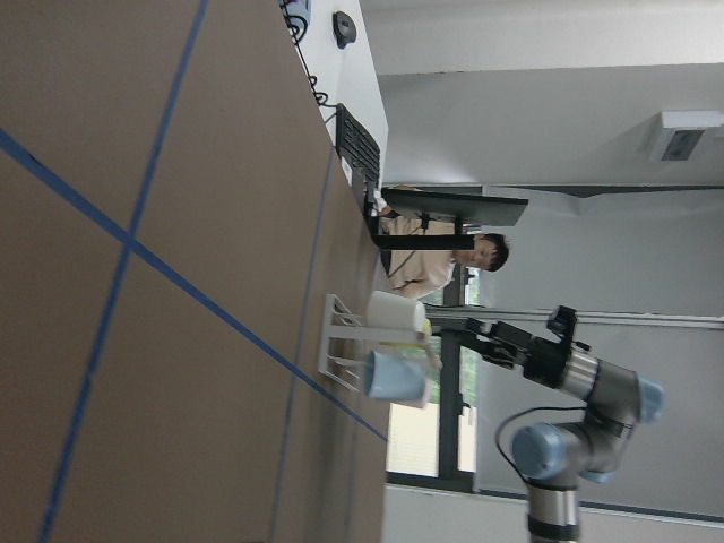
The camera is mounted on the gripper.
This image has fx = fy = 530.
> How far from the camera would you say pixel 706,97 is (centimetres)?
About 232.0 centimetres.
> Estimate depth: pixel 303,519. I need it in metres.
About 0.803 metres.
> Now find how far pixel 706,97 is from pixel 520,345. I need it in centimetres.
About 208.5 centimetres.
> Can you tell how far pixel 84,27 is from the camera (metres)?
About 0.354 metres.
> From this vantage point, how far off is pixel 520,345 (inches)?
About 36.2 inches.
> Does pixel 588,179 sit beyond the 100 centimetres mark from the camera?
Yes.
